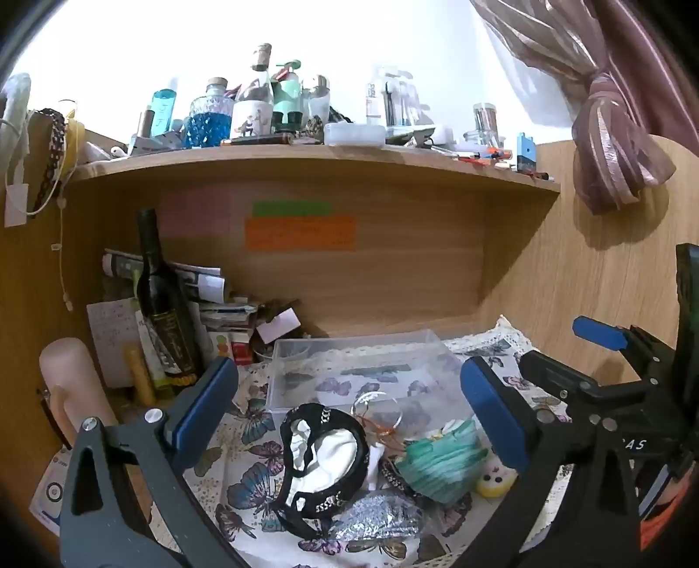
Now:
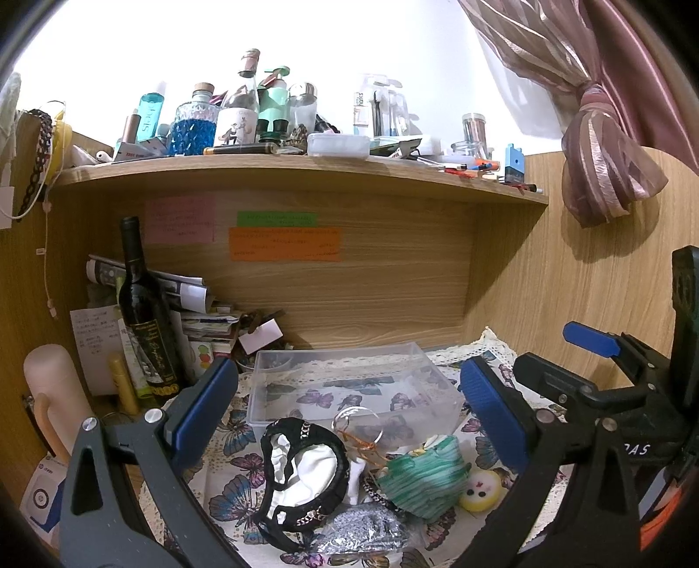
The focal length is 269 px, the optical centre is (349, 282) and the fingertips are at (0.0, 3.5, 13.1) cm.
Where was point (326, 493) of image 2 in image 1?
[346, 478]
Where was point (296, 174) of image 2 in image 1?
[313, 164]
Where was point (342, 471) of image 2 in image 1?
[361, 456]
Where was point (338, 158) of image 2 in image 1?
[354, 147]
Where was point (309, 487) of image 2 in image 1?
[328, 472]
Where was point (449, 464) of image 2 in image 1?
[466, 448]
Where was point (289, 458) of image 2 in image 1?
[309, 443]
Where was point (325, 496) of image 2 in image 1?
[344, 481]
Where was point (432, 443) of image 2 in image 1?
[450, 427]
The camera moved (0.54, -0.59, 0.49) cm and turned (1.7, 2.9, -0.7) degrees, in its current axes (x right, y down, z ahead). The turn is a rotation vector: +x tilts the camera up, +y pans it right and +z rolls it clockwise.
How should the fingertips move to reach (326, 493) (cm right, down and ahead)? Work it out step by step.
Match in image 1: (346, 478)
Lens distortion: too large to triangulate
Depth by eye: about 17.9 cm
Right of the camera: about -2.0 cm
Down from the camera: about 18.1 cm
Offset = (right, down, depth) - fingertips = (-2.0, 18.1, 17.9) - (0.0, 3.5, 13.1) = (-2.0, 14.6, 4.8) cm
Between the fingers? no
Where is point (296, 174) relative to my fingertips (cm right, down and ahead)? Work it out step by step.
Match in image 1: (313, 164)
Lens distortion: small
Without the rotation = (313, 164) rotated by (-1.7, -2.9, 0.7) degrees = (301, 172)
Disparity in x = 301 - 296 = 5 px, too small to triangulate
Depth by eye: about 29.2 cm
Right of the camera: about -6.2 cm
Down from the camera: about -12.7 cm
Offset = (right, down, depth) - fingertips = (-6.2, -12.7, 29.2) - (0.0, 3.5, 13.1) = (-6.2, -16.2, 16.1) cm
Between the fingers? no
